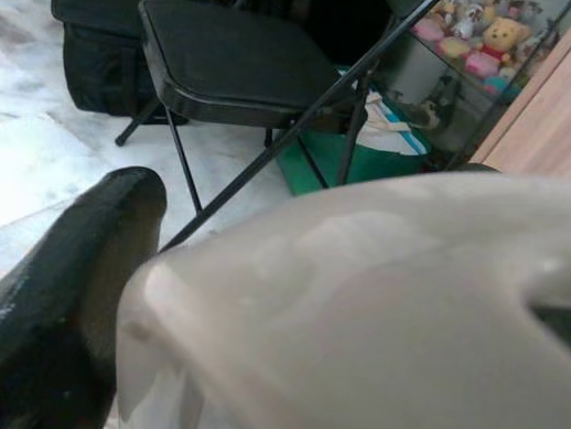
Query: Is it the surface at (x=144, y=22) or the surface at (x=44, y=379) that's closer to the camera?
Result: The surface at (x=44, y=379)
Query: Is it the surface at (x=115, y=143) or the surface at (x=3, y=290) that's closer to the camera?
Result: The surface at (x=3, y=290)
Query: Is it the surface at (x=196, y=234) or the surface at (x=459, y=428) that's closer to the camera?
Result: The surface at (x=459, y=428)
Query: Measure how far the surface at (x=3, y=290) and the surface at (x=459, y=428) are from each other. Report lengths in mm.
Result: 65 mm
